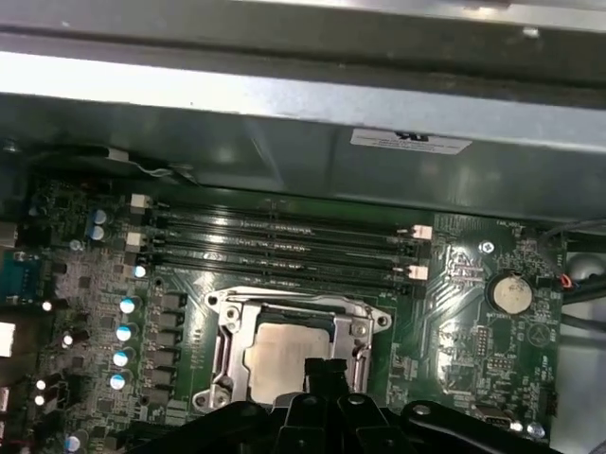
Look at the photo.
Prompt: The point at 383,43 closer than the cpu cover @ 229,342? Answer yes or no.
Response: Yes.

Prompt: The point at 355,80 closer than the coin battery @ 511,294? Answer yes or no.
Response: Yes.

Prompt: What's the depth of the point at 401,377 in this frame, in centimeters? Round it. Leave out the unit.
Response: 20

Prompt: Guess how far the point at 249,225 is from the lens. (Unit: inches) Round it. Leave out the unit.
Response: 8

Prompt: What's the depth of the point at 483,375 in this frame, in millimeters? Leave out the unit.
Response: 202

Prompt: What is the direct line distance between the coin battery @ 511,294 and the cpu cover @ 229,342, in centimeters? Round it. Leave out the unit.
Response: 15

